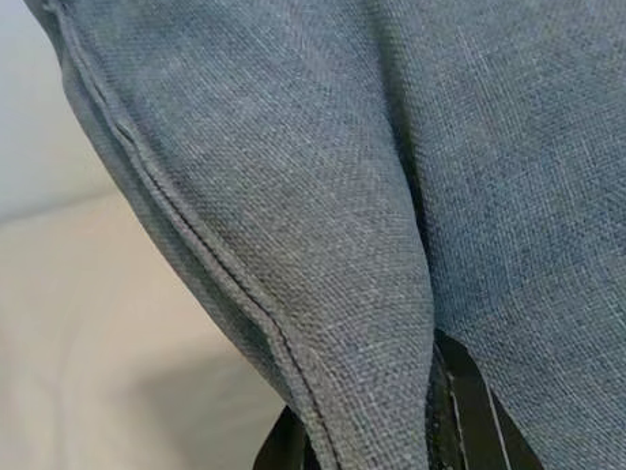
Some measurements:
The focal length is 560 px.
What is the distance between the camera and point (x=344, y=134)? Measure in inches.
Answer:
The depth is 3.9 inches.
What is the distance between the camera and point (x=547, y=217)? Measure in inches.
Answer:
The depth is 4.1 inches.
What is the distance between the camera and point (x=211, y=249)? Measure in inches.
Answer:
The depth is 3.4 inches.
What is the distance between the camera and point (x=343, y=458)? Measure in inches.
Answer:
The depth is 2.6 inches.
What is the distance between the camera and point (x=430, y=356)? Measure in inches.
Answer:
The depth is 3.2 inches.
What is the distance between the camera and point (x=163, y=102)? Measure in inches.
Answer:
The depth is 4.2 inches.
